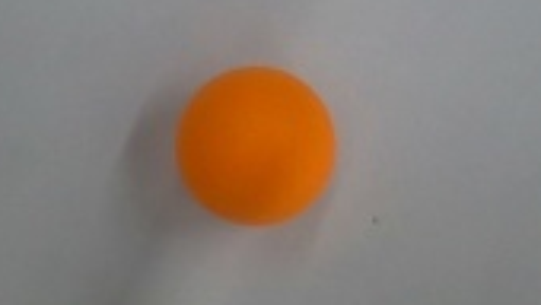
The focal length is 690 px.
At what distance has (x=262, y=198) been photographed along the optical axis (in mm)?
167

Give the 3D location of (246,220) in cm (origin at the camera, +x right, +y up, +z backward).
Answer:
(-0.6, -1.7, -17.3)

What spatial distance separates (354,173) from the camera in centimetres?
20.6

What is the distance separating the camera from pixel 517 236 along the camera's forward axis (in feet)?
0.694

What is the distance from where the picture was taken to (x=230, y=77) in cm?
16.8

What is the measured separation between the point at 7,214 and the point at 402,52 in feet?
0.409

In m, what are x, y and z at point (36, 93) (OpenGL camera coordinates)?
(-0.068, 0.017, -0.194)

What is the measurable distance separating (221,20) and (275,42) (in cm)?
1.7

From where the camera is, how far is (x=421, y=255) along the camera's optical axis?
20.7cm

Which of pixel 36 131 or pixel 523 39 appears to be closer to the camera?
pixel 36 131

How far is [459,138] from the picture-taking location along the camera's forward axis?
0.211m

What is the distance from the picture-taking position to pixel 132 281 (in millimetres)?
195

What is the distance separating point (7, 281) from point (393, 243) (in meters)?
0.110

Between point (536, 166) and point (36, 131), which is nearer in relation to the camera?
point (36, 131)

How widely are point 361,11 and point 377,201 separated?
0.057 m

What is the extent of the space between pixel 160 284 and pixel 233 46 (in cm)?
7.2

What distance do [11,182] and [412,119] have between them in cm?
11.8

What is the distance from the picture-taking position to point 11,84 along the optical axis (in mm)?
193

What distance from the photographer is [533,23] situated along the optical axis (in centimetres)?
21.6

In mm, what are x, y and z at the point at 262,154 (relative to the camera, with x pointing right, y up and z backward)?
(-2, 0, -163)
